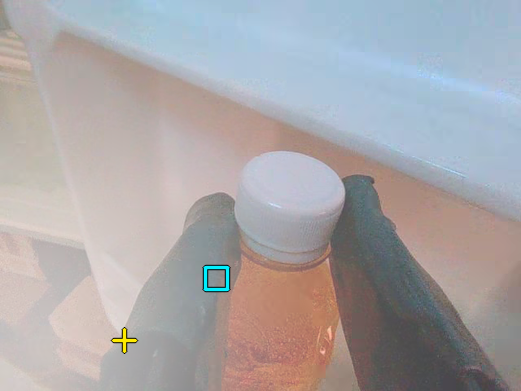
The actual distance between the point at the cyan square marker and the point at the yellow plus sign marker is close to 2.0 cm.
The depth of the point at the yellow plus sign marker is 5.9 cm.
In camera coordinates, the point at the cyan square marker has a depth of 6.2 cm.
